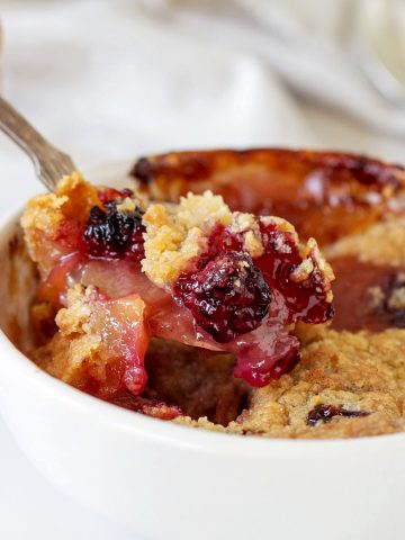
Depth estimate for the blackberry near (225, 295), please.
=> 0.278 meters
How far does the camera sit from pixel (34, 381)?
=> 0.271 meters
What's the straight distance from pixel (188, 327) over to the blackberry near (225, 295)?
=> 0.015 meters
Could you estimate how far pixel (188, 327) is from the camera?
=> 0.289 meters
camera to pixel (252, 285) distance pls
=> 0.280 meters
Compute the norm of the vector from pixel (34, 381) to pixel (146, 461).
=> 0.030 meters
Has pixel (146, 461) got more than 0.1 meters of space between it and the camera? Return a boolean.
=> True
